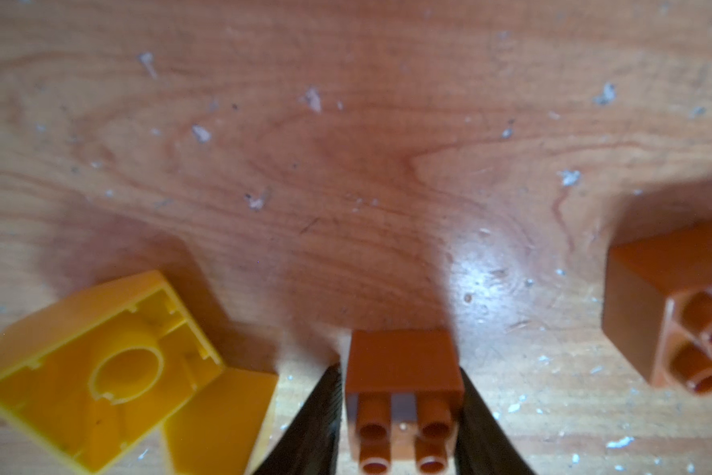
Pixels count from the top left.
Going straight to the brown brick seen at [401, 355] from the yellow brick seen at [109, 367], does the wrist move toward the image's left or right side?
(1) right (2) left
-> (1)
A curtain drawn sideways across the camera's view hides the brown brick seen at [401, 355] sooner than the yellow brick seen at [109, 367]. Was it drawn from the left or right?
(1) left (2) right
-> (2)
